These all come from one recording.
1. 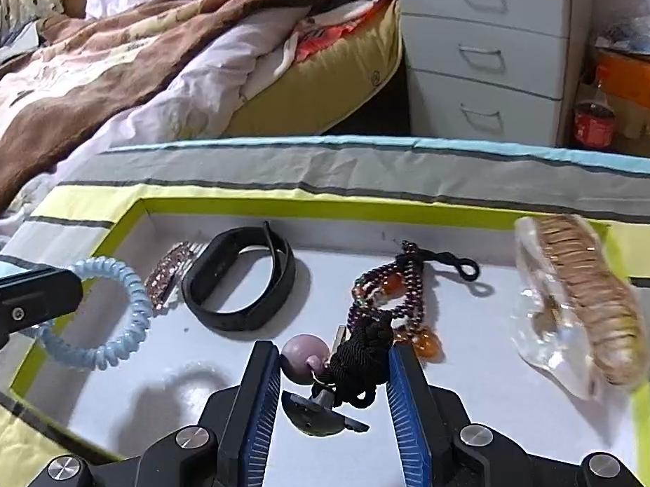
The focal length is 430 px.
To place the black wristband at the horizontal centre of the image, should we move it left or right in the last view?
right
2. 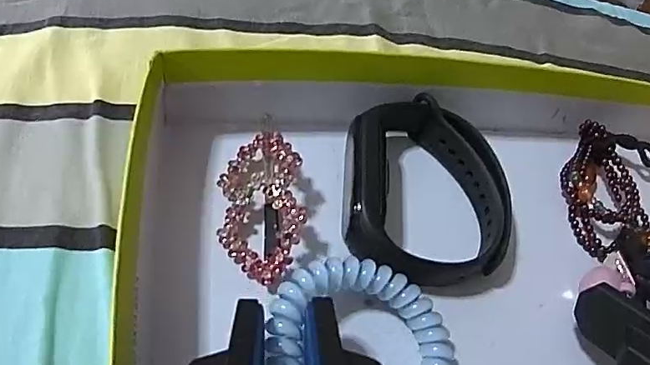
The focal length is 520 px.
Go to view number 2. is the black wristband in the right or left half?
right
